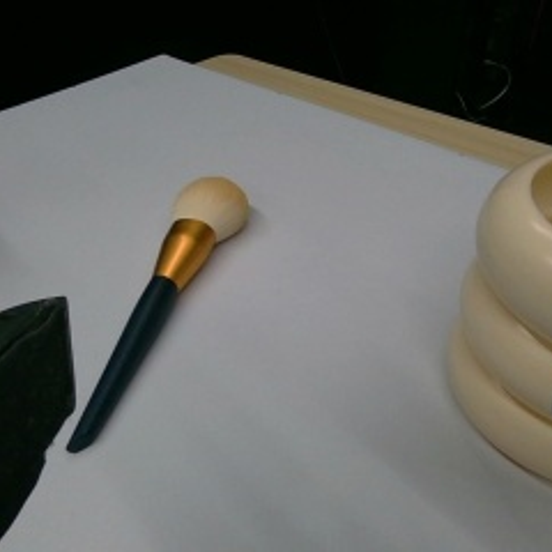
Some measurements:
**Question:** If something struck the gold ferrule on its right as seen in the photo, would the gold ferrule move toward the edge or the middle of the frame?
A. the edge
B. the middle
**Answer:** A

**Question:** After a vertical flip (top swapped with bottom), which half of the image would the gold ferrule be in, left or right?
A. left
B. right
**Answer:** A

